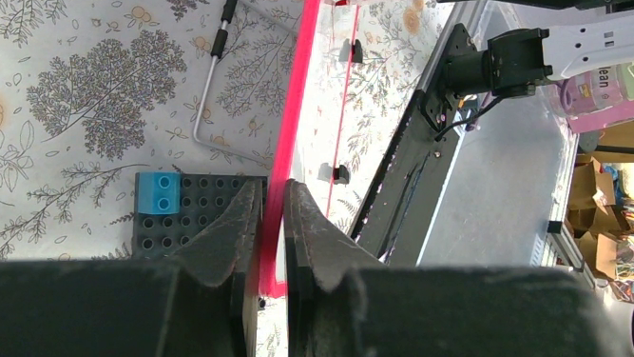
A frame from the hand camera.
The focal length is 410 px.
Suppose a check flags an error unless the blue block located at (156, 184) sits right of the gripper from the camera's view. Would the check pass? no
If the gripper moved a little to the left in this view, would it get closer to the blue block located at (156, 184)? yes
